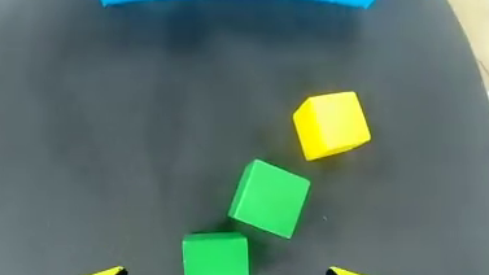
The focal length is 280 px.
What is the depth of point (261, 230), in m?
0.148
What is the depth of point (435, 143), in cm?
16.3
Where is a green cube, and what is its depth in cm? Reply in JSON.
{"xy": [270, 197], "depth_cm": 12.3}
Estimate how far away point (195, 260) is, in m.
0.116
